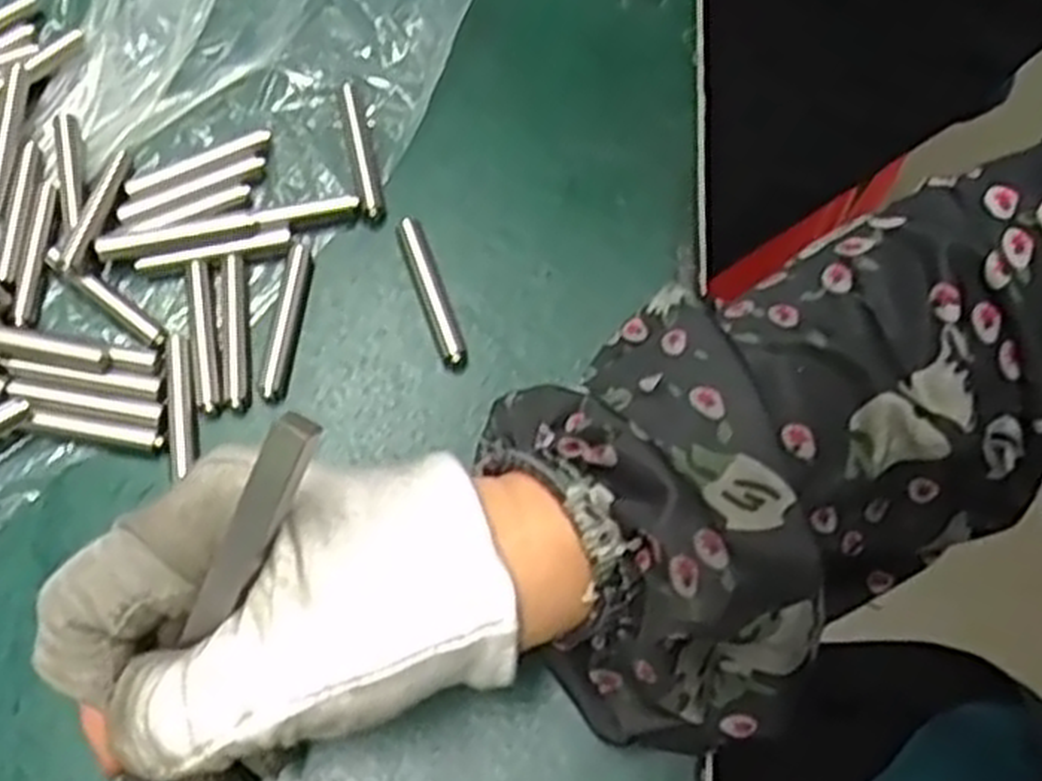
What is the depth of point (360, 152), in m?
0.328
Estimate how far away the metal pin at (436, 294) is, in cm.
31.2
